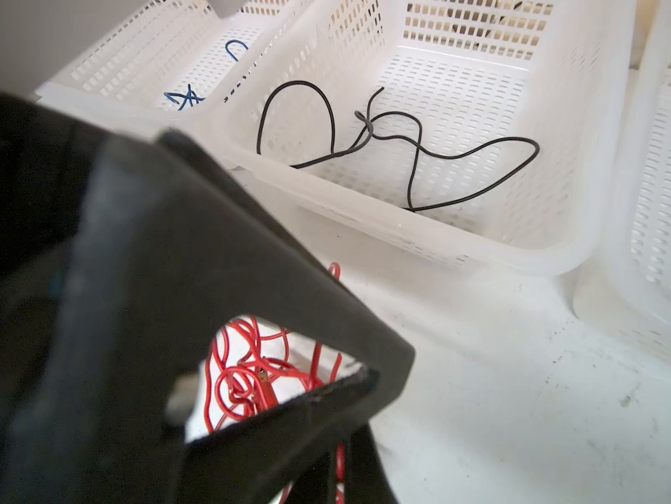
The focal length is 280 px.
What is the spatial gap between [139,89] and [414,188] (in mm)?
400

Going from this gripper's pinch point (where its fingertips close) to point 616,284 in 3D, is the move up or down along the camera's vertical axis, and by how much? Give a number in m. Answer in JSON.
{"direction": "up", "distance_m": 0.034}

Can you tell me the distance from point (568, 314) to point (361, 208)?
0.19 m

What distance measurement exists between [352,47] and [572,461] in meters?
0.41

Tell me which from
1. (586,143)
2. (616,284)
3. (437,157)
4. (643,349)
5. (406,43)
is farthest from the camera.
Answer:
(406,43)

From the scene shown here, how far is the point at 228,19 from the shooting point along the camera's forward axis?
1.561ft

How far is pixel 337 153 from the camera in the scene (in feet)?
1.03

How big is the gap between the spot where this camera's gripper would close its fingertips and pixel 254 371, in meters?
0.14

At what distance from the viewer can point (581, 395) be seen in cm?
20.3

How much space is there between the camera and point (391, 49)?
0.38 meters

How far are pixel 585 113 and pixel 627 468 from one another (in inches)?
8.78

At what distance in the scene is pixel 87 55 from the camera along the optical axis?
0.34 metres

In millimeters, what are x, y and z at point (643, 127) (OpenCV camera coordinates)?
(187, -71, 167)

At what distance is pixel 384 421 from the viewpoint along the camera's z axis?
21.3cm

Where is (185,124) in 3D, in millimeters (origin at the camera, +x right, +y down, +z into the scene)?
(-123, -99, 231)

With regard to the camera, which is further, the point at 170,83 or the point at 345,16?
the point at 170,83

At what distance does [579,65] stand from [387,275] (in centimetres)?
23.7

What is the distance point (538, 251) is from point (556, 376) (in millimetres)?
124

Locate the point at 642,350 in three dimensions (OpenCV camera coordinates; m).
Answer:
(0.225, 0.067, 0.205)

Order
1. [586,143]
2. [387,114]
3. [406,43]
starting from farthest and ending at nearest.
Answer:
[406,43] → [387,114] → [586,143]

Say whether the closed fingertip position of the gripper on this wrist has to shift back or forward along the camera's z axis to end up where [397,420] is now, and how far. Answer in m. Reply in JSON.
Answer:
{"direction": "forward", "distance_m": 0.116}

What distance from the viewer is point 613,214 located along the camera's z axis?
0.480 ft

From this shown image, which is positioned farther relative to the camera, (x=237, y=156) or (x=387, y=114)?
(x=387, y=114)

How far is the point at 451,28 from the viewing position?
0.35 m

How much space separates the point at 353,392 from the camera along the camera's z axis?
71mm

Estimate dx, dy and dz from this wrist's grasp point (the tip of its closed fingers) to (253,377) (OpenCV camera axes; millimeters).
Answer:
(-61, 39, 117)
